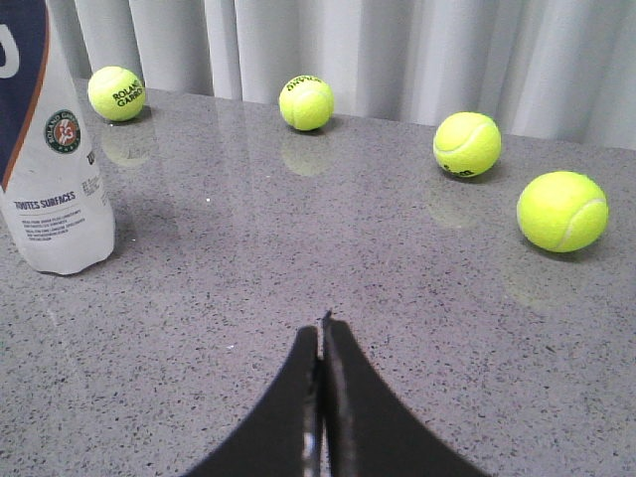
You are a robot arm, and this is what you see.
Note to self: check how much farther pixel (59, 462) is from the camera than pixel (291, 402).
Around 18.3cm
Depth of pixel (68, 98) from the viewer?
Around 33.0cm
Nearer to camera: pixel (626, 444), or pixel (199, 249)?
Pixel (626, 444)
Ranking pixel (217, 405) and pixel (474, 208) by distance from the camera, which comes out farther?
Pixel (474, 208)
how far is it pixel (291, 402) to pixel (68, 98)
Around 31.8cm
